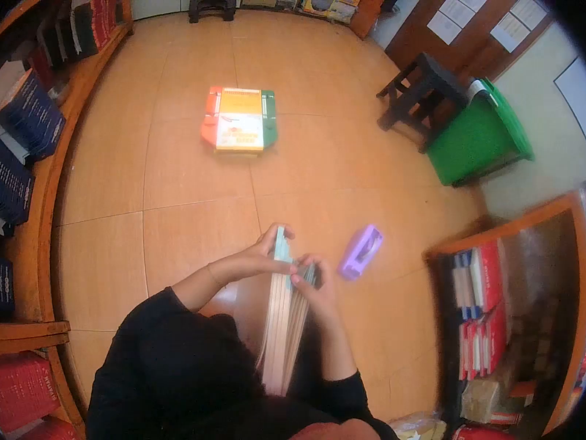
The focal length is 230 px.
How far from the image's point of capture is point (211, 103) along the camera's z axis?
0.80 metres

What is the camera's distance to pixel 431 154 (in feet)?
3.55

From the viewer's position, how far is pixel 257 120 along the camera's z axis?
819mm

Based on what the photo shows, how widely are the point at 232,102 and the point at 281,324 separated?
83.1cm

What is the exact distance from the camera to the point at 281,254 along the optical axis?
1.254 feet

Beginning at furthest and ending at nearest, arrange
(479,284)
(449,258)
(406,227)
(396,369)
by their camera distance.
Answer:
(406,227)
(449,258)
(396,369)
(479,284)

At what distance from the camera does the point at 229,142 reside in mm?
766

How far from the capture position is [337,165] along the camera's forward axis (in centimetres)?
93.8

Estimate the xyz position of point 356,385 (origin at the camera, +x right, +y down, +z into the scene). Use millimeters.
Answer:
(135, 331, 351)

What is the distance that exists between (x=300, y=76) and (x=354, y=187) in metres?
0.70

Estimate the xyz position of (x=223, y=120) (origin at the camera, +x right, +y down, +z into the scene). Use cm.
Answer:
(-26.2, -38.4, 77.6)

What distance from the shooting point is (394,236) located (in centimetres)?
89.3

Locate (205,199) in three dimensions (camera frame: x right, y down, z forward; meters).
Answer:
(-0.291, -0.070, 0.714)

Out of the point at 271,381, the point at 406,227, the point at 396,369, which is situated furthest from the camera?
the point at 406,227

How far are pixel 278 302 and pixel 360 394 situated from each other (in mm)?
274

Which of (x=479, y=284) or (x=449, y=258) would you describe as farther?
(x=449, y=258)

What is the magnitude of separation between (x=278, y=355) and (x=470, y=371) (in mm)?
939

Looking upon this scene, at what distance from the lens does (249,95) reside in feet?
2.78

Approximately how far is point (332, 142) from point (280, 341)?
86.3 centimetres

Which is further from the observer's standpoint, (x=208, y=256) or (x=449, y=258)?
(x=449, y=258)

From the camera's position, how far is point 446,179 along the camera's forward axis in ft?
3.52

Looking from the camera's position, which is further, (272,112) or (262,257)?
(272,112)

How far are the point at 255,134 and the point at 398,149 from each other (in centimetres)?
76.6
